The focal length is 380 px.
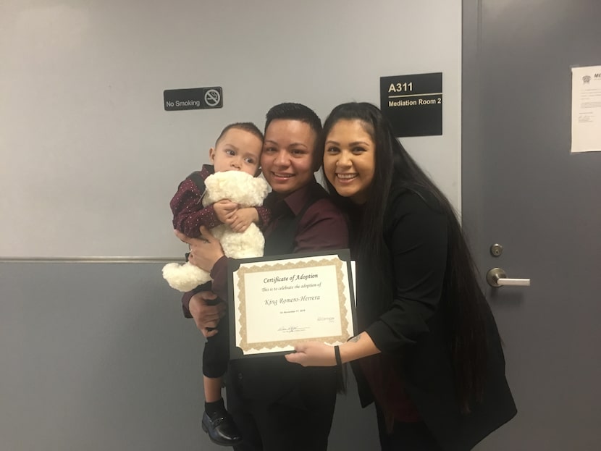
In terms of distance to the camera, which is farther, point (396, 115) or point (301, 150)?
point (396, 115)

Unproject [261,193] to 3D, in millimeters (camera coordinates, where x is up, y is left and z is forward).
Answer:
(87, 106, 1054)

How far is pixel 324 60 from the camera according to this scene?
4.46 ft

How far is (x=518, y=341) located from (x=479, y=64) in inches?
39.1

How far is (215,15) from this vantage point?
141 cm

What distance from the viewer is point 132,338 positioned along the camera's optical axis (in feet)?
5.18

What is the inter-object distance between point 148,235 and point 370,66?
1048mm

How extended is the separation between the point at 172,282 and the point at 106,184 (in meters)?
0.69

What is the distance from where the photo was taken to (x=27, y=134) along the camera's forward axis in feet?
5.18

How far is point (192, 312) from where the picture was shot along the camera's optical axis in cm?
111

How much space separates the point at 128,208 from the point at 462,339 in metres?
1.28

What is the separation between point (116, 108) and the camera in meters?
1.51

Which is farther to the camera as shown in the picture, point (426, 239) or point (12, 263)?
point (12, 263)

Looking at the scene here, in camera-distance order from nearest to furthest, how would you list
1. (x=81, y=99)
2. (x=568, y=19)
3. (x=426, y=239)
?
(x=426, y=239) < (x=568, y=19) < (x=81, y=99)

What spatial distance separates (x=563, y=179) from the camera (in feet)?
4.38

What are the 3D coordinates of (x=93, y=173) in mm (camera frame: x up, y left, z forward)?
(210, 837, 1549)

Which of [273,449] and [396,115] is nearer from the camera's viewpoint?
[273,449]

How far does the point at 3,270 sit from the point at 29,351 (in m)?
0.37

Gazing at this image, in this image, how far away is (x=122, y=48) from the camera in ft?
4.87

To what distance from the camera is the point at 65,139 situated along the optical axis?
61.3 inches

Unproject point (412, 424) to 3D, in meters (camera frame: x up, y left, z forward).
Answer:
(-0.55, -0.31, 1.06)

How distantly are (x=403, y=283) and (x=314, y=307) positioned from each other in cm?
22

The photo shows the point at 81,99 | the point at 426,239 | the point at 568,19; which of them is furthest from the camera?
the point at 81,99
